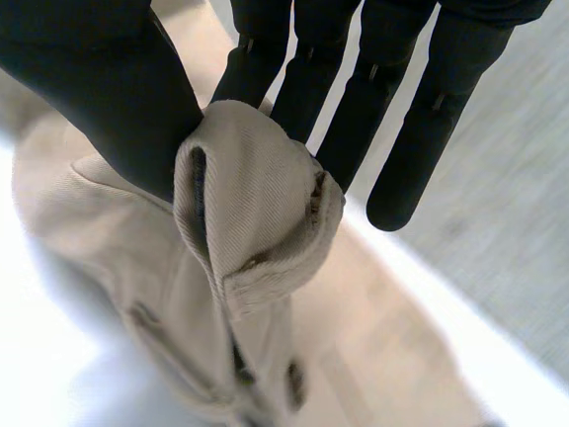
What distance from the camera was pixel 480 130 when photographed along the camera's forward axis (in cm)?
52.2

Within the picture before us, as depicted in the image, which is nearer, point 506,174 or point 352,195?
point 506,174

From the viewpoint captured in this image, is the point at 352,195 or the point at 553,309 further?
the point at 352,195

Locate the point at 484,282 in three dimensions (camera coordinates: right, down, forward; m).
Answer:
(0.273, 0.094, 0.538)

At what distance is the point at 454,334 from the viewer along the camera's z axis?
44.3 centimetres

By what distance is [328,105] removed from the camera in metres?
0.629

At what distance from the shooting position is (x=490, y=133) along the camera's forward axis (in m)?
0.517

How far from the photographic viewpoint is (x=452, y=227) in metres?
0.552

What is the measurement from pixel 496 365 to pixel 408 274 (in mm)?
141

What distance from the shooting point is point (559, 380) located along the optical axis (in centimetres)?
50.5

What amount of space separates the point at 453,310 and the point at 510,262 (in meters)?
0.101

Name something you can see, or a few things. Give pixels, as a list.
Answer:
- shorts [253, 212]

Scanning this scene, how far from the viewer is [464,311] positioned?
526mm

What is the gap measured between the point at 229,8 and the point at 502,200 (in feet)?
1.816

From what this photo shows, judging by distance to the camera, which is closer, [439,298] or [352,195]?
[439,298]

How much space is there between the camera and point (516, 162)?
505 millimetres

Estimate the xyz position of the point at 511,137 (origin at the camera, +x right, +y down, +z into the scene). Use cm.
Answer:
(28.9, -9.6, 50.6)

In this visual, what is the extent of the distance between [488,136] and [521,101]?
54 mm
